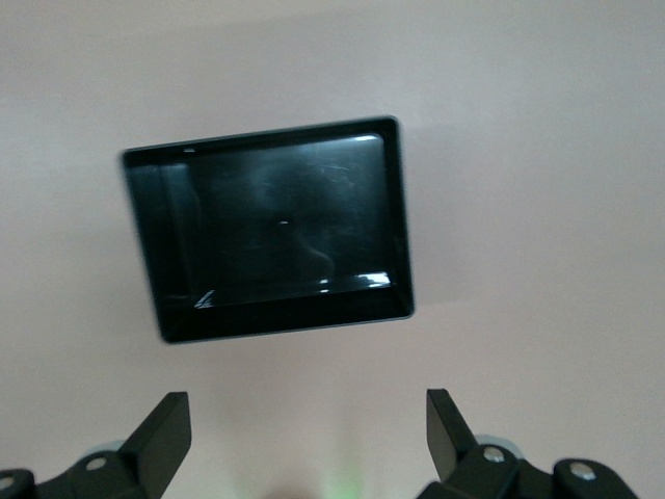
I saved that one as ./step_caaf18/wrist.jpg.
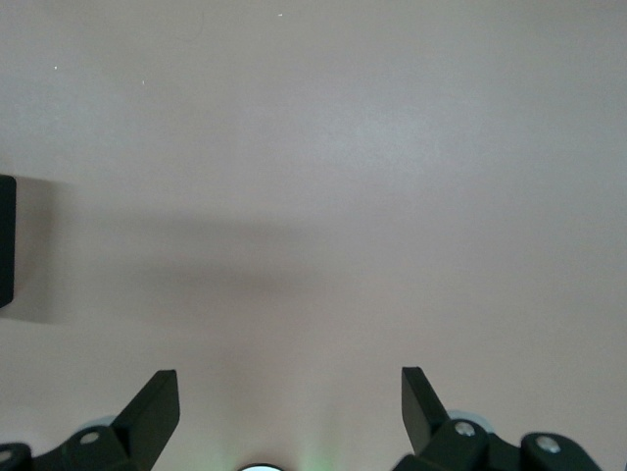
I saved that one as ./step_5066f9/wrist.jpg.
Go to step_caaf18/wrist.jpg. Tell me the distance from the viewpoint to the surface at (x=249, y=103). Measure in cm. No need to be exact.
53 cm.

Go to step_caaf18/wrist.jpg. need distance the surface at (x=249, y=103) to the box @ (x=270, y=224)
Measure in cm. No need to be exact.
16 cm.

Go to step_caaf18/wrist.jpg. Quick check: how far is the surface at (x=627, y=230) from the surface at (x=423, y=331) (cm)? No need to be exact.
32 cm.

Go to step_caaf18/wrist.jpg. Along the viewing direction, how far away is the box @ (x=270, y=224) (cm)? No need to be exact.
57 cm.

